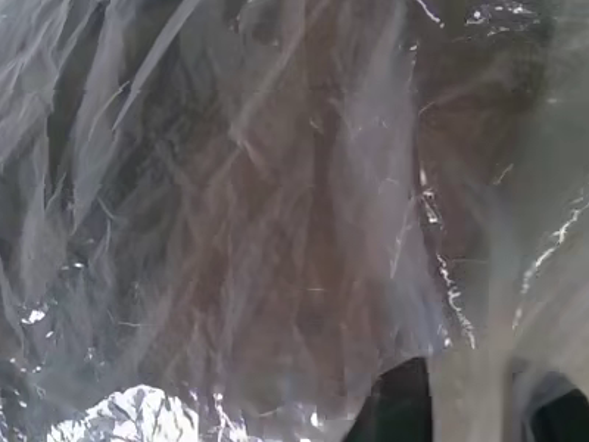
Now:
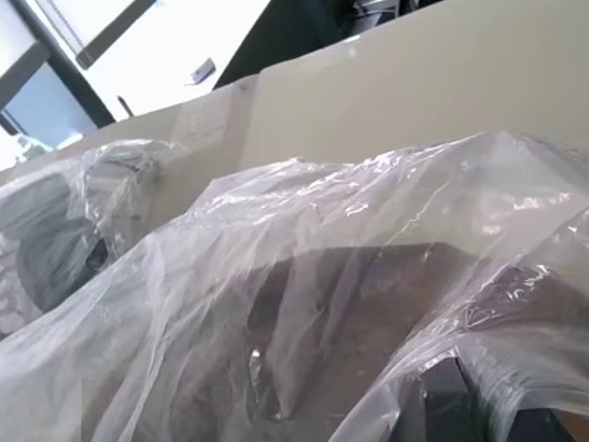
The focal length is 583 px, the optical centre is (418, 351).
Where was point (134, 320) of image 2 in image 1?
out of view
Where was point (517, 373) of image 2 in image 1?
moved
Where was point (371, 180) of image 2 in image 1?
out of view
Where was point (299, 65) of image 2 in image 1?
out of view
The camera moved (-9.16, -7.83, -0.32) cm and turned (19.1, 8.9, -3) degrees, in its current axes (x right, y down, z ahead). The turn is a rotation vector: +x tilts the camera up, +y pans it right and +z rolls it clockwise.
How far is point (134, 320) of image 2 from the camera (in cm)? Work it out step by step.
Match in image 1: out of view, so can't triangulate
Depth ≈ 16.4 cm
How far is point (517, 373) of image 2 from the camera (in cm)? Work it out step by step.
Match in image 1: it moved, so can't triangulate
Depth ≈ 8.8 cm
